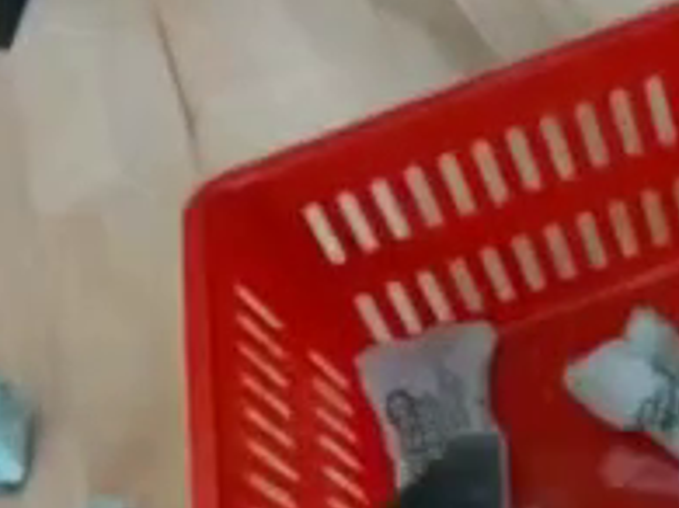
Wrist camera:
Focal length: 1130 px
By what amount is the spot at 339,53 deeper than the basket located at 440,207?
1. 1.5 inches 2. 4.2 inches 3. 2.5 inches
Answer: 2.
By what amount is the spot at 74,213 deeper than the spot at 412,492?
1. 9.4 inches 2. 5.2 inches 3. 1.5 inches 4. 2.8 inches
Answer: 1.
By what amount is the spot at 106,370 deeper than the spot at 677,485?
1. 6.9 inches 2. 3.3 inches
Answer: 2.
